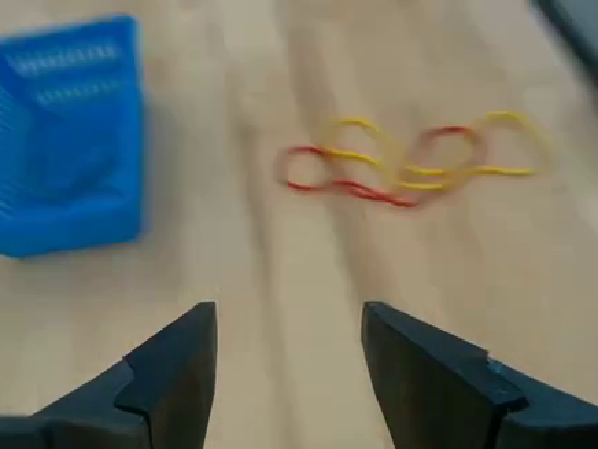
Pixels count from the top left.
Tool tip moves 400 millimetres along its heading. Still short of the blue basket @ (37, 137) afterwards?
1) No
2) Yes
1) No
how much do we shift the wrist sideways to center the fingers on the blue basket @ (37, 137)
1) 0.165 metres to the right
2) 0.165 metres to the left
2) 0.165 metres to the left
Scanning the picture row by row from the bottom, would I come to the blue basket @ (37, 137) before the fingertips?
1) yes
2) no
2) no
